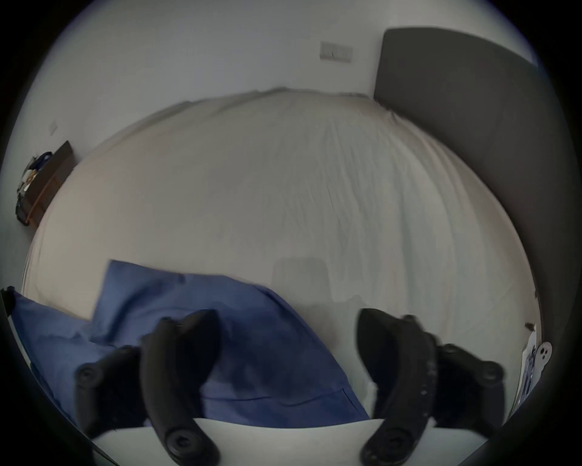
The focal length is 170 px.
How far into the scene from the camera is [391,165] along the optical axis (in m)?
0.24

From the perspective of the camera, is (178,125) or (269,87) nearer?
(178,125)

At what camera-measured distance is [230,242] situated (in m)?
0.15

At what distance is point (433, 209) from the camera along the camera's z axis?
18.1cm

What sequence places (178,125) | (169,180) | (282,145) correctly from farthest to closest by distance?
(178,125), (282,145), (169,180)

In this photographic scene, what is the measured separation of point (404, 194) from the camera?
7.69 inches

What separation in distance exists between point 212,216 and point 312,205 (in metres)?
0.10

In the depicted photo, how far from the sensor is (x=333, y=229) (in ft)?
0.53

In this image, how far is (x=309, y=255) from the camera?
0.472ft

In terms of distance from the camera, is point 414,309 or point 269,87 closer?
point 414,309

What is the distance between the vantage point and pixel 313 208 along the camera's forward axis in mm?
176

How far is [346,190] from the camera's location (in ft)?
0.64

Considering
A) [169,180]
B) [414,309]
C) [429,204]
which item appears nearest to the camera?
[414,309]

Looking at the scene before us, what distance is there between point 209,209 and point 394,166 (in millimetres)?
277

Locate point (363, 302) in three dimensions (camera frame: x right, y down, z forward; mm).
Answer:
(56, 54, 119)

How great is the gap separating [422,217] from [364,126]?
28.9 cm

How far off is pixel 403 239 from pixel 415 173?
159 millimetres

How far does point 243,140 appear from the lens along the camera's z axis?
0.27 m

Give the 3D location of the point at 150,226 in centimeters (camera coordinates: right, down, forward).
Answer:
(-16.8, -0.9, 16.0)

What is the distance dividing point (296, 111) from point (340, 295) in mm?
455

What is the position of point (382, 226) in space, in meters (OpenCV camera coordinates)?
(0.095, -0.008, 0.163)

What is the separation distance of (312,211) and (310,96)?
619 mm
